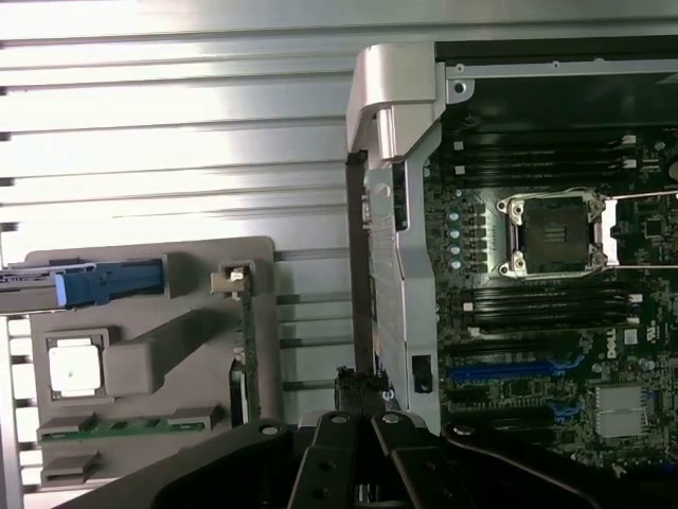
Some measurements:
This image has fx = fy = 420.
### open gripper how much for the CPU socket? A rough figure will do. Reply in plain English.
The CPU socket: about 82 mm.

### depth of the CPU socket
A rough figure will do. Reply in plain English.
It's roughly 363 mm from the lens.

